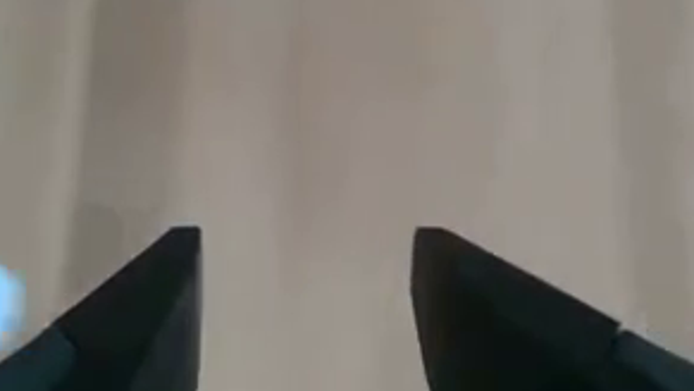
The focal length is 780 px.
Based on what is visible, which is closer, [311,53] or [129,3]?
[129,3]

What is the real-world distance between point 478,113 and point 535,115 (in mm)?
35

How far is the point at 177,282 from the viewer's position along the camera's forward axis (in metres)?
0.09

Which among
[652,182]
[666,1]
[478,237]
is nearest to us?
[478,237]

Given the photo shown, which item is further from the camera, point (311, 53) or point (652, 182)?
point (652, 182)

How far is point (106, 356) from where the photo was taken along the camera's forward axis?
2.74 inches

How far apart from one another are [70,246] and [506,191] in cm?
21.7

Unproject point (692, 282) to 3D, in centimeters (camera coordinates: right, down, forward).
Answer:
(17.9, 4.5, 44.0)

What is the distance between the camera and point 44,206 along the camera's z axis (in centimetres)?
26.7

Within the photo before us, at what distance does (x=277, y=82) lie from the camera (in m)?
0.36

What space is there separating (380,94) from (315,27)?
46mm

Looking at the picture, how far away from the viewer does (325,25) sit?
382 mm

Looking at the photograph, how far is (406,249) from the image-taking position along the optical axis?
0.38 meters

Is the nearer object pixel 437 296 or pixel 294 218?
pixel 437 296

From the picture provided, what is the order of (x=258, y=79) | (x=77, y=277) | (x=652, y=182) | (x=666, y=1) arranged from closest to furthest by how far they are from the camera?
(x=77, y=277)
(x=258, y=79)
(x=652, y=182)
(x=666, y=1)

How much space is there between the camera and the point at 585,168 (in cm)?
42.8

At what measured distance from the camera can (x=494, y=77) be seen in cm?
41.7

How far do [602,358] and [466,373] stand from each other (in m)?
0.02

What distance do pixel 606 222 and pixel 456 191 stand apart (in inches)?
3.47

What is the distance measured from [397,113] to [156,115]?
12.0 cm

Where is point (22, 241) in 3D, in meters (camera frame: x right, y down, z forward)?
(-0.115, 0.017, 0.261)

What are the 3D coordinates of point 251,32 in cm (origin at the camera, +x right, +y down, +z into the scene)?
(-4.7, -7.9, 36.5)

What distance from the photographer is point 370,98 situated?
15.12 inches
